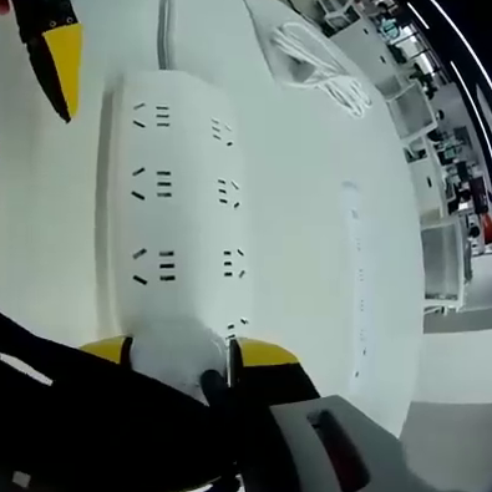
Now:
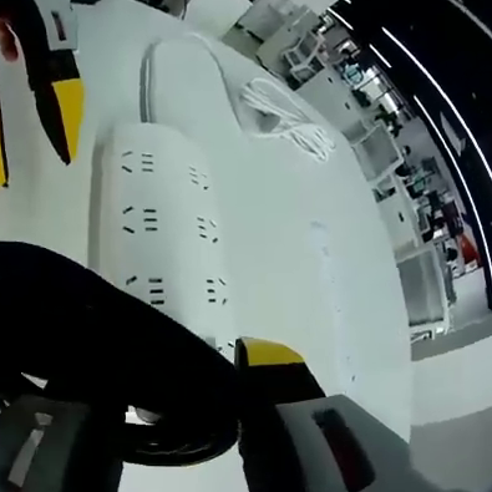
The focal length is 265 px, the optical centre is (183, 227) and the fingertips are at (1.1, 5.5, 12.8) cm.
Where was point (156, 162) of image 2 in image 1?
[173, 115]
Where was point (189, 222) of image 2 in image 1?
[209, 185]
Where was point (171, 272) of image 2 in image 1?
[184, 243]
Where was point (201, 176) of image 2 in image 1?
[224, 130]
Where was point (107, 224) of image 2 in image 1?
[115, 190]
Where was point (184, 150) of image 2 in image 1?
[207, 99]
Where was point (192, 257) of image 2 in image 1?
[209, 225]
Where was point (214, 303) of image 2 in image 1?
[231, 276]
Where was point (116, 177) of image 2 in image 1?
[125, 134]
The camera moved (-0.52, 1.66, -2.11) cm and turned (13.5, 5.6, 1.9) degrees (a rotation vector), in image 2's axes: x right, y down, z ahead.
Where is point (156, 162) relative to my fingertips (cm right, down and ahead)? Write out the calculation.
In image 1: (173, 115)
Lens distortion: too large to triangulate
Estimated depth ~ 19.9 cm
Right of the camera = (x - centre x) * depth / focal length = (156 - 183) * 19.9 / 265 = -2.0 cm
Down from the camera = (y - centre y) * depth / focal length = (162 - 227) * 19.9 / 265 = -4.9 cm
Offset = (right, down, depth) - fingertips = (-2.0, -4.9, 19.9) - (1.1, 5.5, 12.8) = (-3.1, -10.4, 7.1) cm
Between the fingers? no
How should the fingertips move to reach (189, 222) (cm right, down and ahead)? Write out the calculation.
In image 1: (209, 185)
Lens distortion: small
Corrected for the turn = (209, 185) rotated by (-13.5, -5.6, -1.9) degrees = (182, 248)
Parallax in y = 248 - 222 = 26 px
Pixels from centre = 248 - 227 = 21 px
Depth = (focal length * move down - pixels from centre * move ahead) / parallax = (265 * 1.66 - 21 * (-2.11)) / 26 = (439.9 - (-44.31)) / 26 = 484.21 / 26 = 18.6 cm
Right of the camera = (x - centre x) * depth / focal length = (189 - 183) * 18.6 / 265 = 0.4 cm
Down from the camera = (y - centre y) * depth / focal length = (222 - 227) * 18.6 / 265 = -0.4 cm
Offset = (right, down, depth) - fingertips = (0.4, -0.4, 18.6) - (1.1, 5.5, 12.8) = (-0.7, -5.9, 5.8) cm
Between the fingers? no
